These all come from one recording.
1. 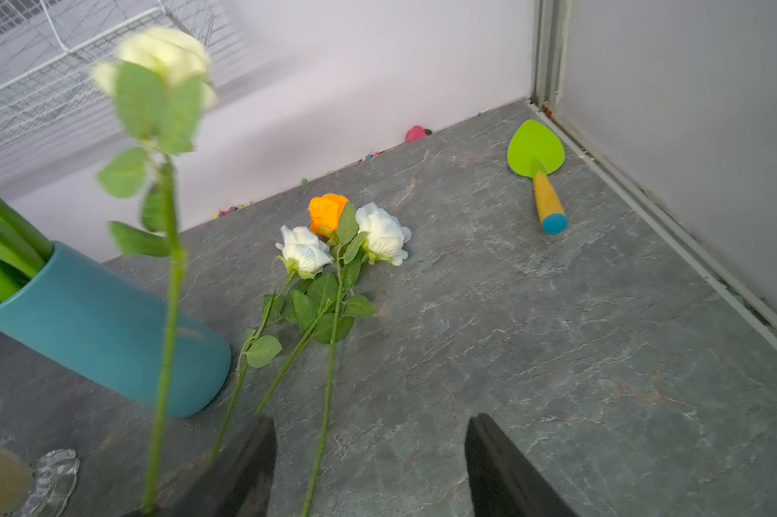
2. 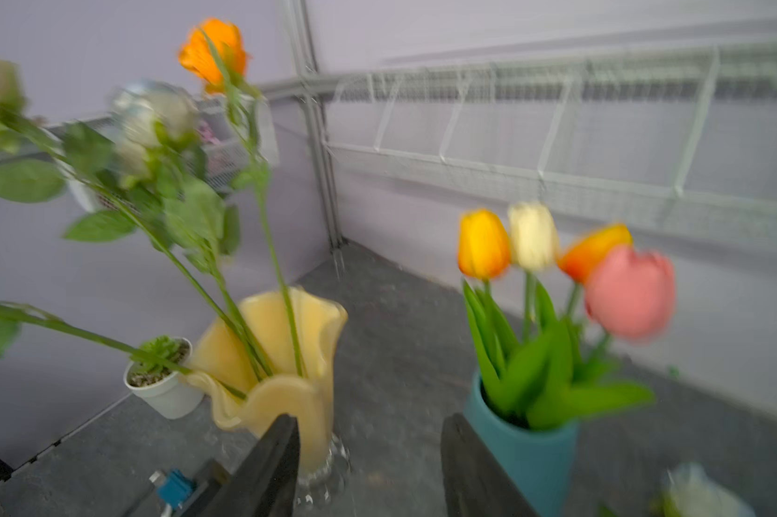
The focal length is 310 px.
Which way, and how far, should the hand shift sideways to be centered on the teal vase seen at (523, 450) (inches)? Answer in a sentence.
That's 4.0 inches to the right.

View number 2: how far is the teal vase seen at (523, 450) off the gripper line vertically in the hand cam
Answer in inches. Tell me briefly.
4.3 inches down in the wrist view.

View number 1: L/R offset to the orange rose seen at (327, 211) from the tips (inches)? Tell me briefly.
Maybe 2.3 inches to the left.

